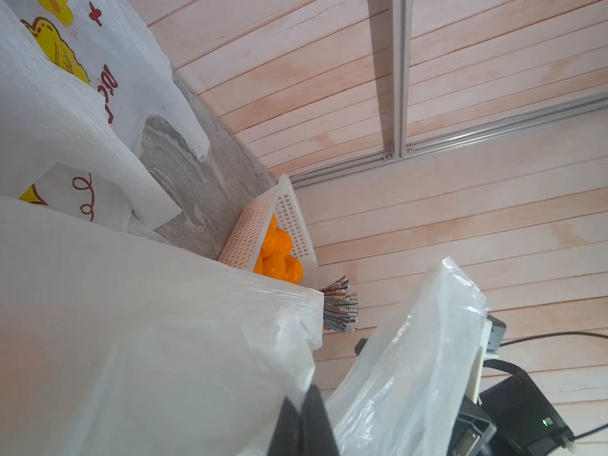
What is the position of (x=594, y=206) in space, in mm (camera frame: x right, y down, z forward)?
(713, -48, 709)

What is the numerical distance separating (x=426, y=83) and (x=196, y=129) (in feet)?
1.634

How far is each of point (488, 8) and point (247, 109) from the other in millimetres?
476

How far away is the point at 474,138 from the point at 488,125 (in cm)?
4.5

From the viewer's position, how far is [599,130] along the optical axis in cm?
74.2

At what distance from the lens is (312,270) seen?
0.729 meters

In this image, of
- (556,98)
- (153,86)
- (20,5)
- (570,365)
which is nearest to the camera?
(20,5)

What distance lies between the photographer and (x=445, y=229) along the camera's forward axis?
79.2cm

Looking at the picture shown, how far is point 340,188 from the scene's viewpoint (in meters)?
0.900

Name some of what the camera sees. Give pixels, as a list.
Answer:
- plain white plastic bag [77,328]

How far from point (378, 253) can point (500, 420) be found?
532 millimetres

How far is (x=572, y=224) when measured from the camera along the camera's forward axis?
71.5cm

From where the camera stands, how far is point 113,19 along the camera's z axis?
0.338 m

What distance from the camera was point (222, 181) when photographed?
57.0 cm

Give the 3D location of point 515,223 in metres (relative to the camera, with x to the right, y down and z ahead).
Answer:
(0.546, -0.010, 0.749)

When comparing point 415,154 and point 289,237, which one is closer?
point 289,237

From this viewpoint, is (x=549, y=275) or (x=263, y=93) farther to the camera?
(x=549, y=275)

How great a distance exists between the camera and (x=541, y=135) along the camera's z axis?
77.7cm
